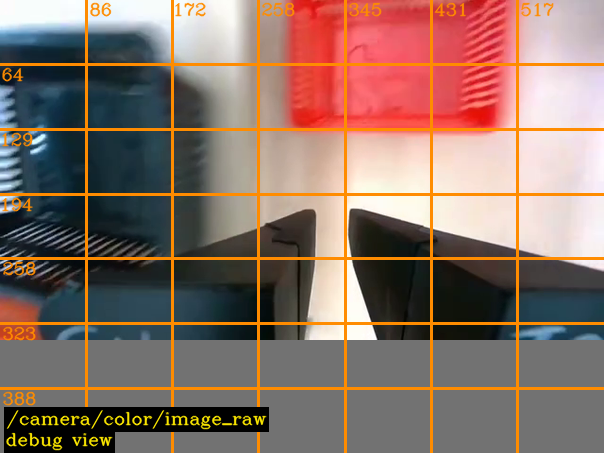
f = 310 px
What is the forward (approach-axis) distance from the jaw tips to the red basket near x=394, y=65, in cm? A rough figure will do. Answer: 18
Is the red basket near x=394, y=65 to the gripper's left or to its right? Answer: right
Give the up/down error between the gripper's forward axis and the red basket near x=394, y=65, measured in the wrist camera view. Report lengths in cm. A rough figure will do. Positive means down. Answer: -5
